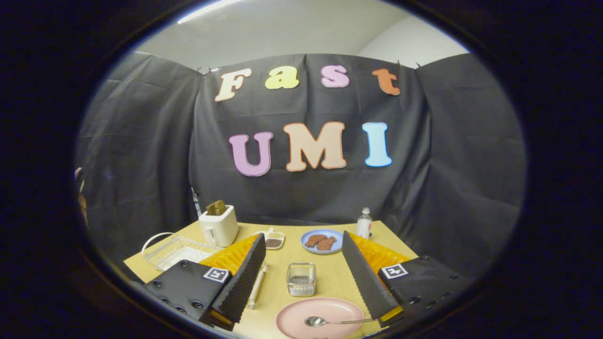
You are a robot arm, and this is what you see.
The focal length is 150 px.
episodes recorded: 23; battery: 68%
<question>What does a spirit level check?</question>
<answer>It checks whether a surface is perfectly horizontal or vertical.</answer>
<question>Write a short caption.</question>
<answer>Gripper over a breakfast table</answer>
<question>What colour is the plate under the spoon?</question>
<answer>Pink</answer>
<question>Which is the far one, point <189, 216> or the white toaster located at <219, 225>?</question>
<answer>Point <189, 216>.</answer>
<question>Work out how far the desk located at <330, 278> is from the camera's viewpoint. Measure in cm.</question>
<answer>39.3 centimetres.</answer>
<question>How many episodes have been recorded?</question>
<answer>23 episodes</answer>
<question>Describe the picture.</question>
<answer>A fisheye view shows a gripper's two jaws over a light wooden table with a toaster, plates, a spoon and a bottle, in front of black curtains with colourful letters reading "Fast UMI".</answer>
